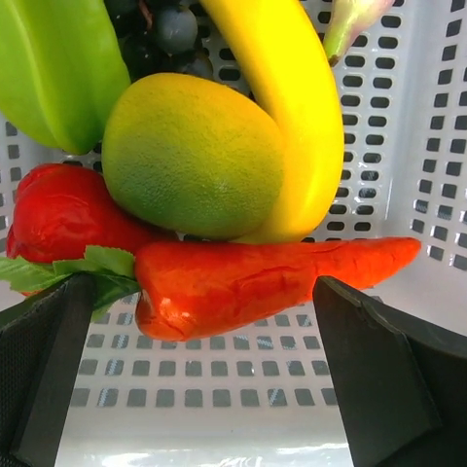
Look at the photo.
Q1. If the gripper stays where it is, which is closer to its fingertips, the yellow banana or the green-yellow round fruit seen at (193,151)?
A1. the green-yellow round fruit

Q2. Distance check: which is farther from the gripper's fingertips, the orange carrot or the white slotted basket seen at (430,83)?
A2. the white slotted basket

